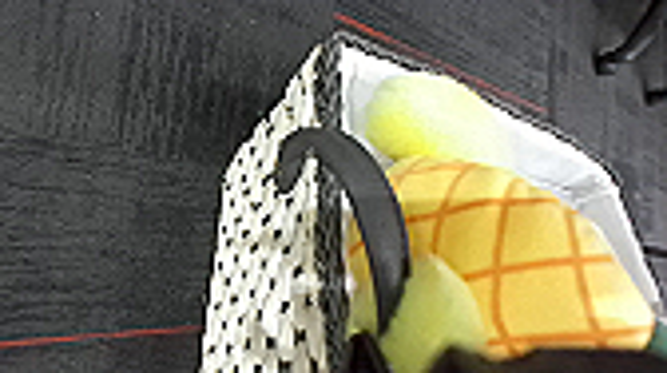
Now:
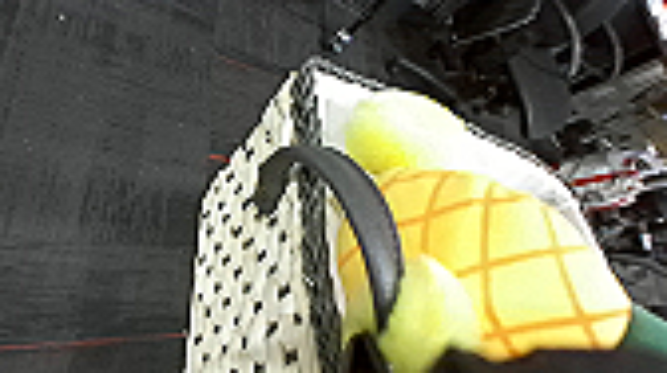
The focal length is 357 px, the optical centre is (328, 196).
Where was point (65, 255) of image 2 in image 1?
[114, 191]
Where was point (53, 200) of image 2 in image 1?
[106, 149]
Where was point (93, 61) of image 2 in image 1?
[139, 31]
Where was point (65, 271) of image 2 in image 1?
[114, 203]
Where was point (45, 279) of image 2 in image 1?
[100, 207]
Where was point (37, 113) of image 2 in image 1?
[96, 77]
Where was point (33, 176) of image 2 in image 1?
[93, 129]
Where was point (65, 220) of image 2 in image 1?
[115, 165]
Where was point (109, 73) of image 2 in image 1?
[151, 42]
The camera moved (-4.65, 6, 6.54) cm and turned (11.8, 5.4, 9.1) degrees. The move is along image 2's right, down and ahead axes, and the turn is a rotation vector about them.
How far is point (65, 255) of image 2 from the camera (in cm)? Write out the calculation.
Match in image 1: (114, 191)
Lens distortion: small
With the camera's turn undone = (114, 191) rotated by (-11.8, -5.4, -9.1) degrees = (66, 308)
Disparity in y = 308 - 255 = 53 px
Pixels from centre = 308 - 196 = 112 px
Depth = (focal length * move down - pixels from centre * move ahead) / disparity = (357 * 6 - 112 * 6.54) / 53 = (2142 - 732.48) / 53 = 1409.52 / 53 = 26.6 cm
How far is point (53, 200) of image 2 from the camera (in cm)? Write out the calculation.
Match in image 1: (106, 149)
Lens distortion: small
With the camera's turn undone = (106, 149) rotated by (-11.8, -5.4, -9.1) degrees = (56, 263)
Disparity in y = 263 - 200 = 63 px
Pixels from centre = 263 - 196 = 67 px
Depth = (focal length * move down - pixels from centre * move ahead) / disparity = (357 * 6 - 67 * 6.54) / 63 = (2142 - 438.18) / 63 = 1703.82 / 63 = 27.0 cm
